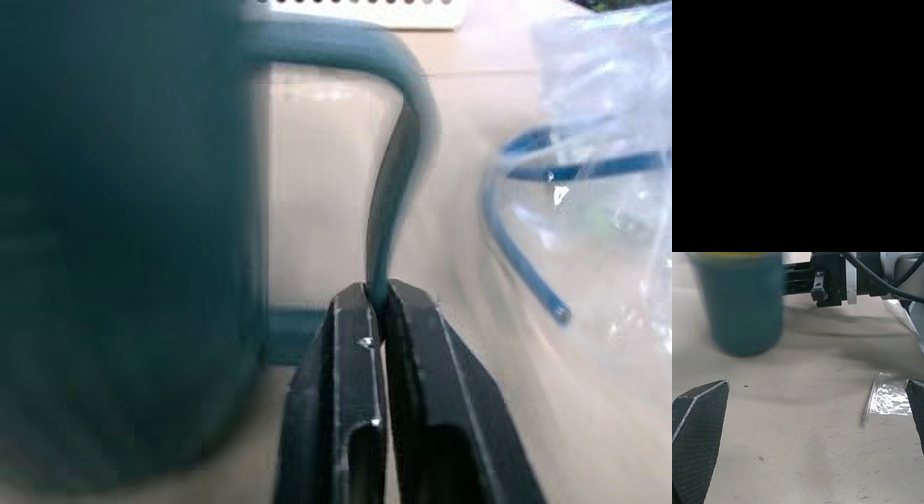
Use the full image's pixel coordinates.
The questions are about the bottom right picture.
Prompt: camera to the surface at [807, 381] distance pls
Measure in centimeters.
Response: Estimated at 22.4 centimeters.

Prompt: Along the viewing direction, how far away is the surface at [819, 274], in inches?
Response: The depth is 9.5 inches.

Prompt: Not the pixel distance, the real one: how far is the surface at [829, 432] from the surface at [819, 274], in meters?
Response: It comes to 0.147 meters.

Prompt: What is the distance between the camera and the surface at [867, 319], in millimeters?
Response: Around 281 millimeters.

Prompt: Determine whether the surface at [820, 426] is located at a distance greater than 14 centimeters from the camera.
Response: yes

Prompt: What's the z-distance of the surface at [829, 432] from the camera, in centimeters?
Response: I'd say 19.4 centimeters.

